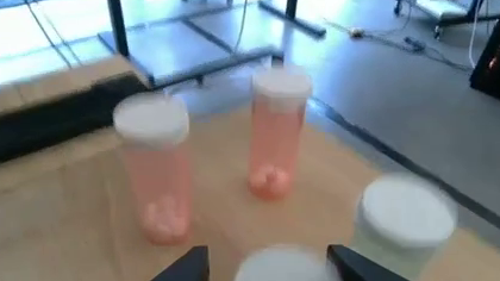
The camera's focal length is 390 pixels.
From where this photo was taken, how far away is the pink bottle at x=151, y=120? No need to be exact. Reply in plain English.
About 0.14 metres.
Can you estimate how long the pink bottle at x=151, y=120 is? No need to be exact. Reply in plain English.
About 0.06 metres.
